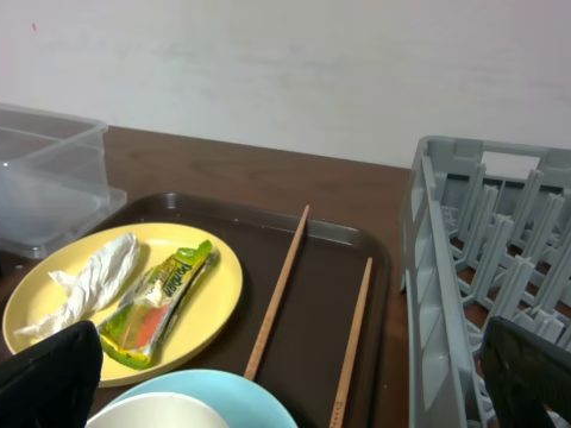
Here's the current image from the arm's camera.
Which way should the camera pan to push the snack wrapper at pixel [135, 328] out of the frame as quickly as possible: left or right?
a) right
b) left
a
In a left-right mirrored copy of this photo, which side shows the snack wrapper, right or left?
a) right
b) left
a
